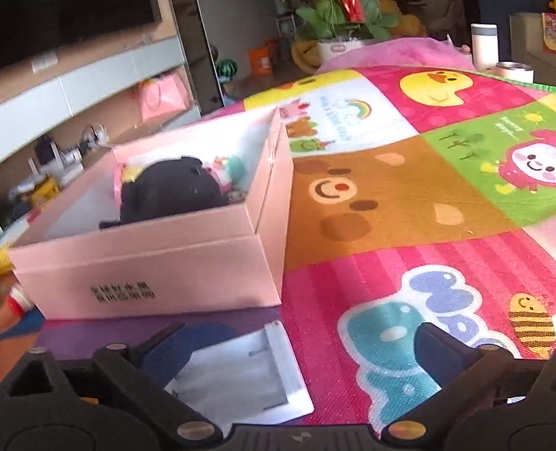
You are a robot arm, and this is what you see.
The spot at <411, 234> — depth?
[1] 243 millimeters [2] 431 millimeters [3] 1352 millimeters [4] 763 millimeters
[1]
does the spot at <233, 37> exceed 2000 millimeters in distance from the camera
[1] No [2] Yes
[2]
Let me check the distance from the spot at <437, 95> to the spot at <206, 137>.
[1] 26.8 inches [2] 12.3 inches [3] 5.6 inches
[2]
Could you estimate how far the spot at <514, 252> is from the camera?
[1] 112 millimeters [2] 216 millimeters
[2]
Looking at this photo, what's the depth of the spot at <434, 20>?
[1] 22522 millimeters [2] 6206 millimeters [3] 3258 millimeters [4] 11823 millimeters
[3]
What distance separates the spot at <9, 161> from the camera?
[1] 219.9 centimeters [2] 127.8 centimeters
[2]
